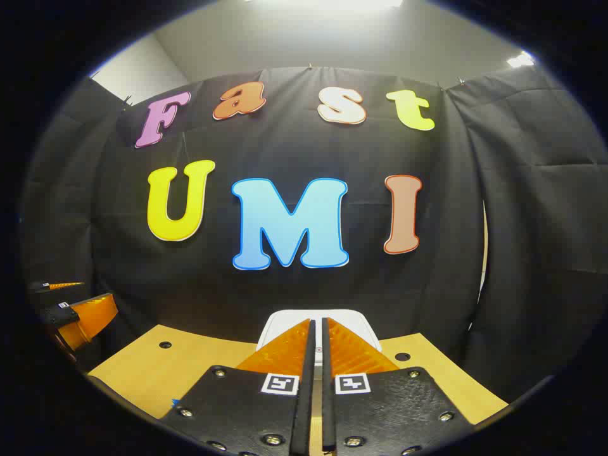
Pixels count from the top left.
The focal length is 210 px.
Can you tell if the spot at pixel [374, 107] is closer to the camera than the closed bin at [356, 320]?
No
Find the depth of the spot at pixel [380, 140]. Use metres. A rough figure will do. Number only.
0.61
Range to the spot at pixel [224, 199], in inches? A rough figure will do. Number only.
23
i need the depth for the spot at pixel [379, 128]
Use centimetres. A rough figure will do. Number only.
62
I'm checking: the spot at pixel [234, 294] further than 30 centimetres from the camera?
Yes
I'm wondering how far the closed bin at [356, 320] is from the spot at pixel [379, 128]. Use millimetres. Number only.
692
